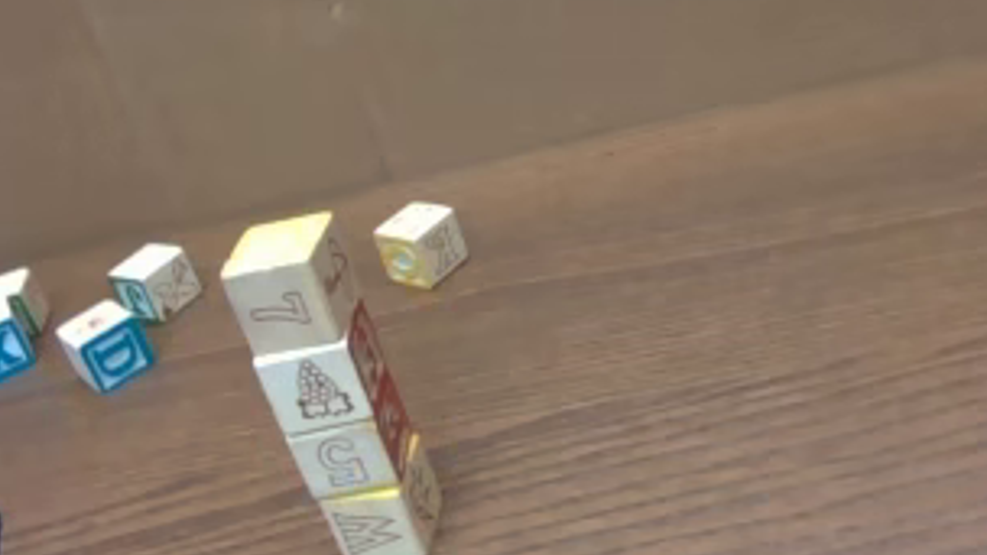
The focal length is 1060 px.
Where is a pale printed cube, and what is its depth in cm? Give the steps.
Pixel: (384, 520)
Edge pixels: (341, 553), (436, 480)
Span in pixels = √((436 - 341)² + (553 - 480)²) = 120 px
True span ≈ 3.9 cm
Depth = focal length · true span / span in pixels = 1060 · 3.9 / 120 = 34.5 cm
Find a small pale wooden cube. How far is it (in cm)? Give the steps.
Pixel: (420, 245)
Edge pixels: (383, 265), (458, 227)
Span in pixels = √((458 - 383)² + (265 - 227)²) = 84 px
True span ≈ 4.2 cm
Depth = focal length · true span / span in pixels = 1060 · 4.2 / 84 = 53.0 cm
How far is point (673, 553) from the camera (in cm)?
33.2
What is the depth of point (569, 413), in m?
0.41
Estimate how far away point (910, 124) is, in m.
0.55
